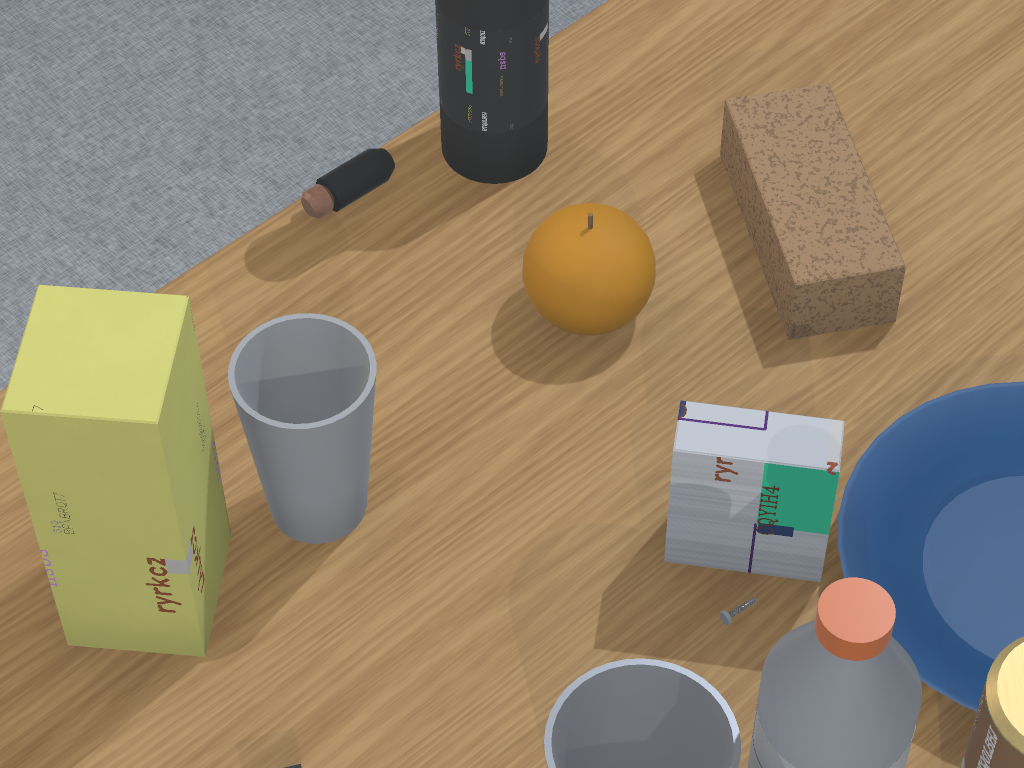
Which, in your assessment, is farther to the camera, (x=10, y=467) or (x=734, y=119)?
(x=734, y=119)

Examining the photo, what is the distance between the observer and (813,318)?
4.002ft

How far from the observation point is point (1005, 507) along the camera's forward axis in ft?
3.799

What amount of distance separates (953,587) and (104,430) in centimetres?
42.0

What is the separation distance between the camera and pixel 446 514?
3.814 ft

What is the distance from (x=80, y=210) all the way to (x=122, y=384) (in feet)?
4.859

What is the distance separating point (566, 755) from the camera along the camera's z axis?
3.286 ft

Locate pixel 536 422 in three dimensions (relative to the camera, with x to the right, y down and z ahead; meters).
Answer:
(0.013, 0.020, 1.198)

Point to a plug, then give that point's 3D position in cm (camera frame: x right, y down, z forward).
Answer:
[348,182], at (-8.9, -11.0, 127.7)

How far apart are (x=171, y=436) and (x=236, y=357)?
0.099m

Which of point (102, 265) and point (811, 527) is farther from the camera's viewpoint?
point (102, 265)

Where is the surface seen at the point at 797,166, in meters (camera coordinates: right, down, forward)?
(0.152, -0.116, 1.246)

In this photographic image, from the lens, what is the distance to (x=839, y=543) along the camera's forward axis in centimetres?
112.0

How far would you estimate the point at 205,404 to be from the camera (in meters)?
1.065

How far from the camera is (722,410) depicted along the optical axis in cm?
108.6

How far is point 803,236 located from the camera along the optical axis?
1.215 metres

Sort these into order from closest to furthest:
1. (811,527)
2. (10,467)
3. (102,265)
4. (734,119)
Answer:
(811,527)
(10,467)
(734,119)
(102,265)

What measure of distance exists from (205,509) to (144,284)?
1.306 metres
